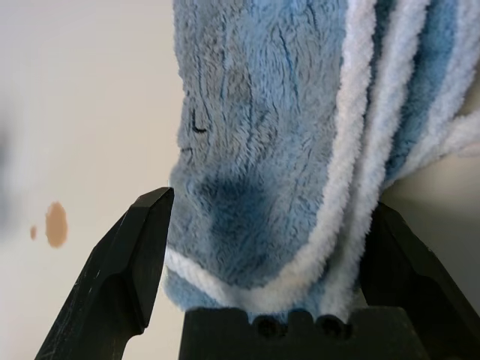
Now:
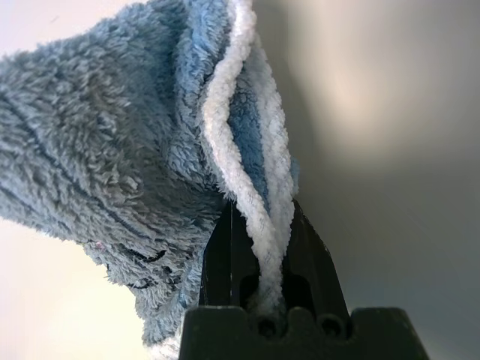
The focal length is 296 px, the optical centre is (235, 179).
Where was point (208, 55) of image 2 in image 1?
out of view
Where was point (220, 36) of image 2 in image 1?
out of view
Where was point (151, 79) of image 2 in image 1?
out of view
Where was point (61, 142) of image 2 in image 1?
out of view
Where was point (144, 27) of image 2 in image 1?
out of view
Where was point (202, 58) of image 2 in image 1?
out of view
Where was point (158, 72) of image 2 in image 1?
out of view
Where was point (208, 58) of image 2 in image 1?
out of view
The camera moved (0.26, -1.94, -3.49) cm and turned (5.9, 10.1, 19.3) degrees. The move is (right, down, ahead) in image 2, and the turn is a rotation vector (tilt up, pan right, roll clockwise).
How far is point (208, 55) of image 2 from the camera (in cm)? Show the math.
Same point in image 1: out of view, so can't triangulate
Estimated depth ≈ 11.0 cm
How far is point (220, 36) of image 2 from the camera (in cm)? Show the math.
Same point in image 1: out of view, so can't triangulate
Estimated depth ≈ 11.0 cm
